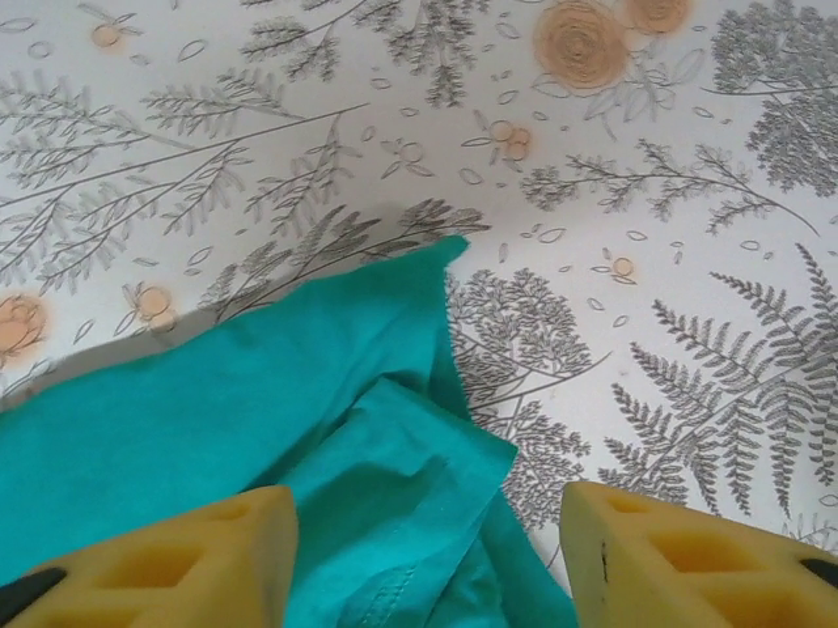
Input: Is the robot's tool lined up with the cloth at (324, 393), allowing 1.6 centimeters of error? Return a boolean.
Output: false
